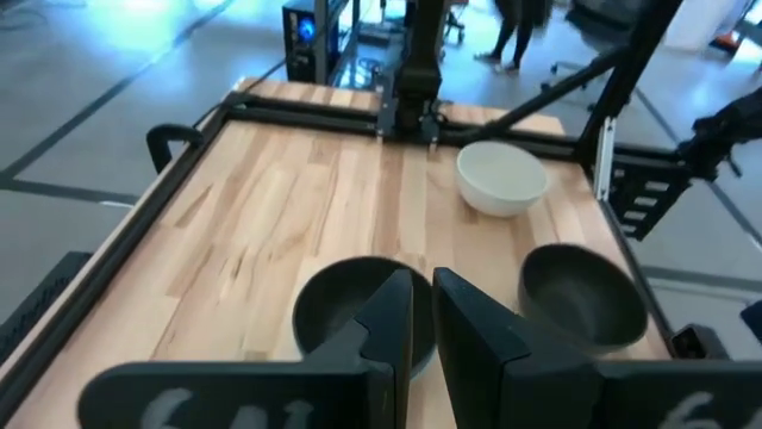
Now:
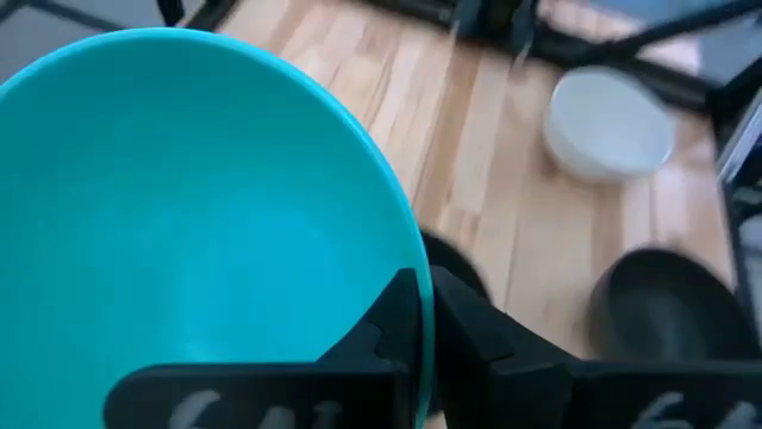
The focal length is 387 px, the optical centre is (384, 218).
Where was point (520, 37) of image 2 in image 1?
[429, 130]
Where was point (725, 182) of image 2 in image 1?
[603, 202]
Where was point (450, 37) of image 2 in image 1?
[378, 139]
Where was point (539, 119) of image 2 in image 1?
[455, 183]
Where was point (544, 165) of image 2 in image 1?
[467, 213]
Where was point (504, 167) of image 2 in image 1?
[436, 219]
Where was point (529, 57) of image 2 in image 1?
[439, 144]
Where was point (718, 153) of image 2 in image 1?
[592, 184]
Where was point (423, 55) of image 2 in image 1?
[360, 154]
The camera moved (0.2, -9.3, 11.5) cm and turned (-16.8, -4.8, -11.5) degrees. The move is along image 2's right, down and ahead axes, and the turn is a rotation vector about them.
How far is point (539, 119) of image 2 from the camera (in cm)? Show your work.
In image 1: (455, 183)
Lens distortion: small
Without the rotation = (455, 183) rotated by (16.8, 4.8, 11.5) degrees = (513, 81)
Disparity in y = 81 - 119 = -38 px
Pixels from centre = 81 - 218 = -137 px
Depth = (focal length × move down - pixels from centre × move ahead) / disparity = (387 × (-9.3) - (-137) × 11.5) / (-38) = (-3599.1 - (-1575.5)) / (-38) = -2023.6 / (-38) = 53.3 cm
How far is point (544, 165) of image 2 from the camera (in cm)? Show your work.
In image 1: (467, 213)
Lens distortion: small
Without the rotation = (467, 213) rotated by (16.8, 4.8, 11.5) degrees = (517, 117)
Disparity in y = 117 - 165 = -48 px
Pixels from centre = 117 - 218 = -101 px
Depth = (focal length × move down - pixels from centre × move ahead) / disparity = (387 × (-9.3) - (-101) × 11.5) / (-48) = (-3599.1 - (-1161.5)) / (-48) = -2437.6 / (-48) = 50.8 cm
